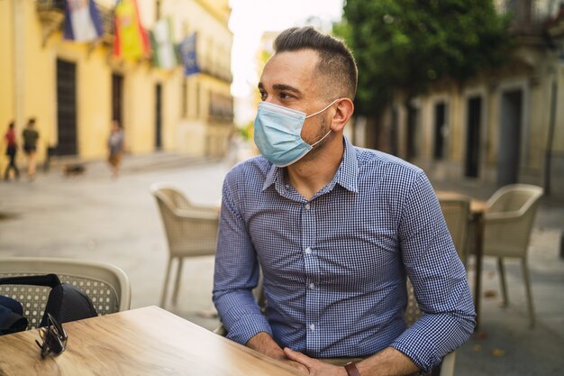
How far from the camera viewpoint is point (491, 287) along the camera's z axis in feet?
18.2

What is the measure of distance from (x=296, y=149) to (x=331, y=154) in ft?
0.41

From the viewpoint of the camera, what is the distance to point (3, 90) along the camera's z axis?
57.3 feet

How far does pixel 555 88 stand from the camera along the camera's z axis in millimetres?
15055

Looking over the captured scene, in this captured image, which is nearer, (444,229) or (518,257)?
(444,229)

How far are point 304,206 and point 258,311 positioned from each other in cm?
41

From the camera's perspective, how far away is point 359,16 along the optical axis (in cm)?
1747

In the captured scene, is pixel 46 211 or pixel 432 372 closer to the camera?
pixel 432 372

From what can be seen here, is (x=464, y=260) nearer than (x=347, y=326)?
No

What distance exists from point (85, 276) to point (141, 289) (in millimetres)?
3157

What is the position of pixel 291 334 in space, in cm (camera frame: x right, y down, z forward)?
(3, 50, 206)

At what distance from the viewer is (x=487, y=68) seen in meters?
19.0

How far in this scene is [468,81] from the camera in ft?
67.9

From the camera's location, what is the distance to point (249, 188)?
2141 mm

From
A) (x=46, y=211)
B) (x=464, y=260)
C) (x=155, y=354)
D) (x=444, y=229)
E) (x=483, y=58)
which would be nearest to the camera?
(x=155, y=354)

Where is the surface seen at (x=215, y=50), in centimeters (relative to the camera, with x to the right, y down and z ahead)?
(-487, -1015, 4434)

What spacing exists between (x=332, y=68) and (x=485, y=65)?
15.8 metres

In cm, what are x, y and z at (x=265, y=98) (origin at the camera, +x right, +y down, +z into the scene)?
(-6, -31, 209)

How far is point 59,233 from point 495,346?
19.8 feet

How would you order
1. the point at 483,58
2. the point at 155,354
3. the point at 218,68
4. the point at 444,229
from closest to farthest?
the point at 155,354 → the point at 444,229 → the point at 483,58 → the point at 218,68

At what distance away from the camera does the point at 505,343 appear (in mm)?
4035

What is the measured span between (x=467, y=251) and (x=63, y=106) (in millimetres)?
19449

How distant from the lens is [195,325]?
1655 millimetres
